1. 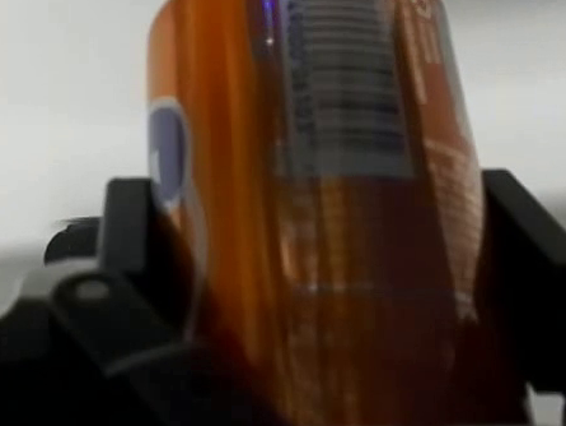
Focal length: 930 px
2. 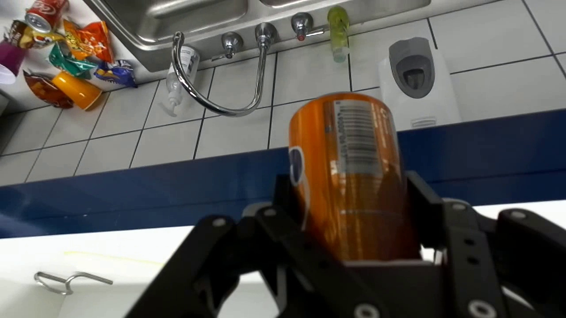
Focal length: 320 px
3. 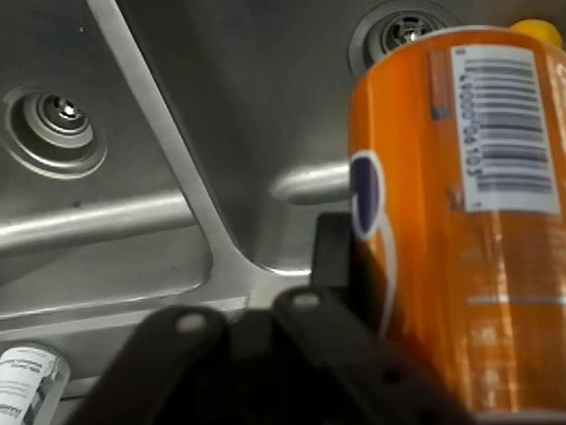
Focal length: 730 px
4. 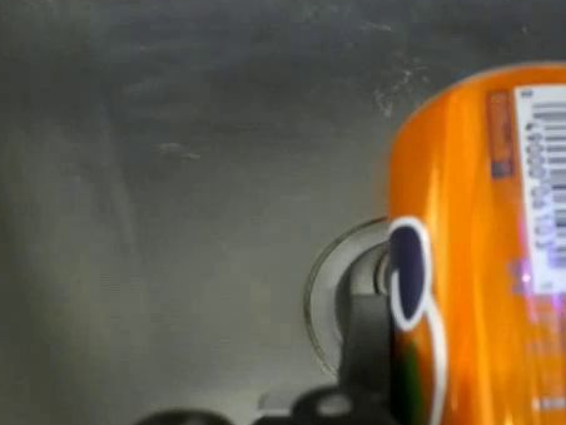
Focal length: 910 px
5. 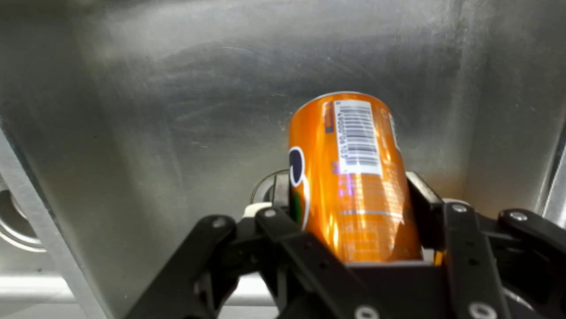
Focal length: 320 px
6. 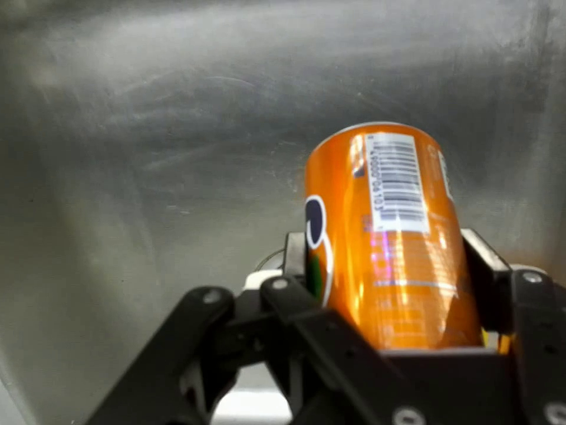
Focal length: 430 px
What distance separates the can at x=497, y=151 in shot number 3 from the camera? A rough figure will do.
Roughly 0.14 meters
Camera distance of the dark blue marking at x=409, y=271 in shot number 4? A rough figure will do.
Roughly 0.15 meters
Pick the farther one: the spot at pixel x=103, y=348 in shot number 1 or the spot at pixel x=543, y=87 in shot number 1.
The spot at pixel x=543, y=87 in shot number 1
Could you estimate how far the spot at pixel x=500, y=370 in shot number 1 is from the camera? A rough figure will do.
Roughly 0.14 meters
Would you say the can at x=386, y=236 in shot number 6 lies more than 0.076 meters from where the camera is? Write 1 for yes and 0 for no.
1
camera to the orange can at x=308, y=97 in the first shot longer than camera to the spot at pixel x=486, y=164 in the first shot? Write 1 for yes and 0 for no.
0
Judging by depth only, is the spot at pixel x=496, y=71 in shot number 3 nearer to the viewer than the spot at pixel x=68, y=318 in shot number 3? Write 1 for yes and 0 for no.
1
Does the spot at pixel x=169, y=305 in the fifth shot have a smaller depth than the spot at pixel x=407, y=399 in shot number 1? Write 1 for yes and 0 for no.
1
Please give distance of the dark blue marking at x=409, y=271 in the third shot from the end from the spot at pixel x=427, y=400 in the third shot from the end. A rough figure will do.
Roughly 0.02 meters
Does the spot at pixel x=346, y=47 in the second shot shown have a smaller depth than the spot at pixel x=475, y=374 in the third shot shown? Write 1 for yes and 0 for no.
0
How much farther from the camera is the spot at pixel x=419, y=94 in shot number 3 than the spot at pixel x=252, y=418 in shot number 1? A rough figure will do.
0.06 meters
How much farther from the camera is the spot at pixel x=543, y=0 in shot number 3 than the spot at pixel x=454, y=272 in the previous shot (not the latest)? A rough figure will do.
0.52 meters
